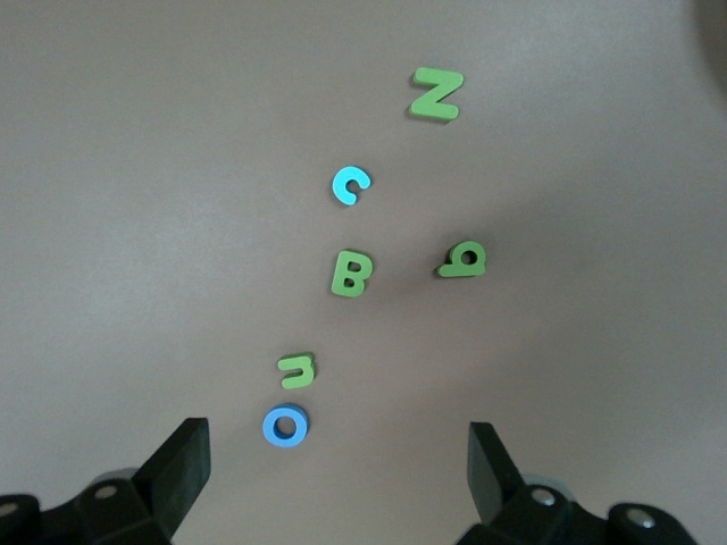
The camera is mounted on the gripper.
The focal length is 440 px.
> Check whether the width of the green letter located at (354,267) is under 4.6 centimetres. Return JSON.
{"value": true}
> The green letter located at (354,267) is how far from the camera? Give it in centimeters. Return JSON.
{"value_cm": 31.4}
